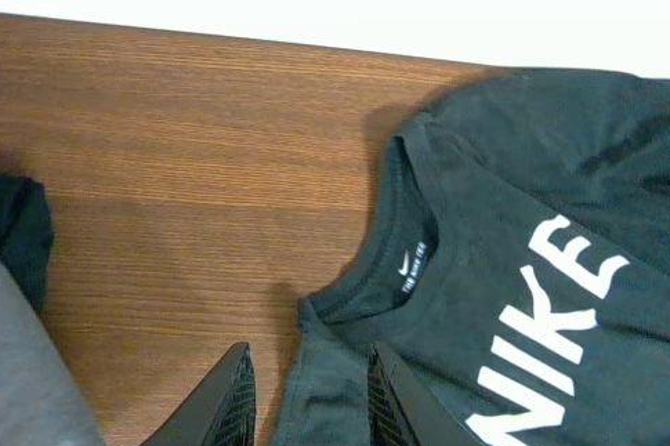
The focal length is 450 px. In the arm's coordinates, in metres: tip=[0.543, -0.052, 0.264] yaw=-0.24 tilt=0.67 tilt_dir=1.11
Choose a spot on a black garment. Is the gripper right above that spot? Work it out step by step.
Black garment: at (2, 199)
Where the gripper would land: (254, 313)
Offset right in the picture ≈ -0.171 m
Offset up in the picture ≈ 0.075 m
Picture right, in the arm's axes = (cos(yaw), sin(yaw)) = (cos(-0.24), sin(-0.24)) = (0.971, -0.238)
Picture up, in the arm's axes = (-sin(yaw), cos(yaw)) = (0.238, 0.971)
Move = offset right × picture right + offset up × picture up = -0.171 × (0.971, -0.238) + 0.075 × (0.238, 0.971) = (-0.148, 0.114) m
New position = tip + move = (0.543, -0.052) + (-0.148, 0.114) = (0.395, 0.062) m
Length of the move = √((-0.148)² + 0.114²) = 0.187 m
Lined up (within 0.02 m)? 0.187 ≥ 0.02, so no
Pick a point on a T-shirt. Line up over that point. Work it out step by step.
T-shirt: at (551, 275)
Where the gripper would land: (254, 313)
Offset right in the picture ≈ 0.262 m
Offset up in the picture ≈ 0.032 m
Picture right, in the arm's axes = (cos(yaw), sin(yaw)) = (cos(-0.24), sin(-0.24)) = (0.971, -0.238)
Picture up, in the arm's axes = (-sin(yaw), cos(yaw)) = (0.238, 0.971)
Move = offset right × picture right + offset up × picture up = 0.262 × (0.971, -0.238) + 0.032 × (0.238, 0.971) = (0.262, -0.031) m
New position = tip + move = (0.543, -0.052) + (0.262, -0.031) = (0.805, -0.083) m
Length of the move = √(0.262² + (-0.031)²) = 0.264 m
Already lined up (within 0.02 m)? 0.264 ≥ 0.02, so no
